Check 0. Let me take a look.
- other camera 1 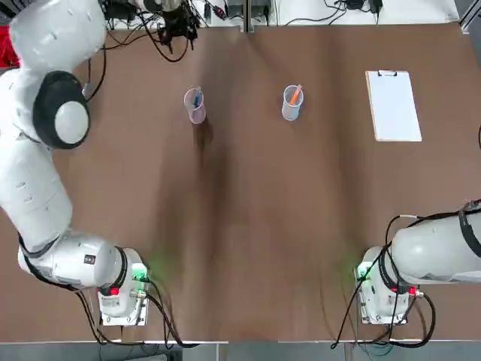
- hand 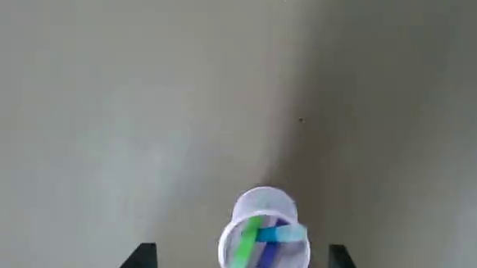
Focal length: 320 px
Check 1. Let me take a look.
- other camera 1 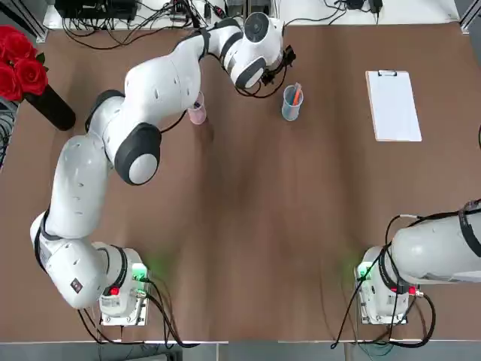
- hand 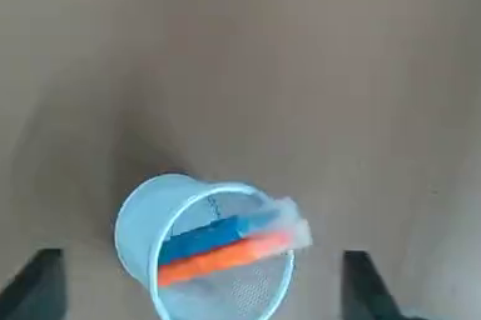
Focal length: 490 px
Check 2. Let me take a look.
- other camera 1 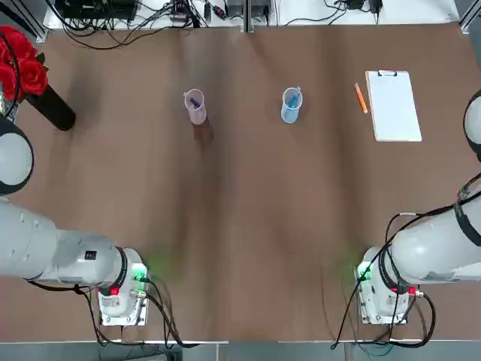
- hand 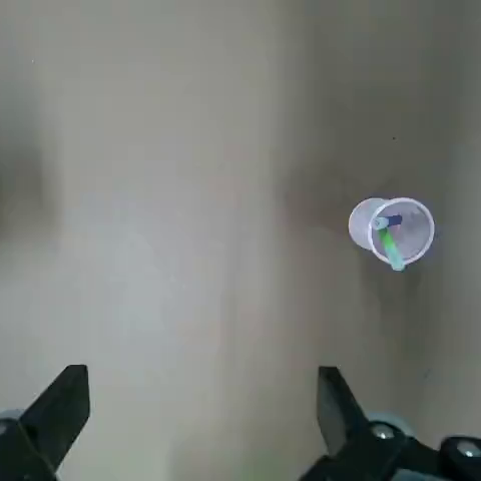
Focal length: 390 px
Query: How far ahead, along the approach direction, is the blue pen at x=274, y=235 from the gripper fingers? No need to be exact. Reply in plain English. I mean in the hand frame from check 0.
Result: About 156 millimeters, forward only.
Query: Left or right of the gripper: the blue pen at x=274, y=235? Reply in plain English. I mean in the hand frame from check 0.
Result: For the blue pen at x=274, y=235, it's right.
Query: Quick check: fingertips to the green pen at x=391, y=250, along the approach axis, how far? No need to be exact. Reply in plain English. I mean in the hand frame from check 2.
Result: Close to 379 millimeters.
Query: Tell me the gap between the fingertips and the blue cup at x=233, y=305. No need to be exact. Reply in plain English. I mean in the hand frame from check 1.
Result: Close to 174 millimeters.
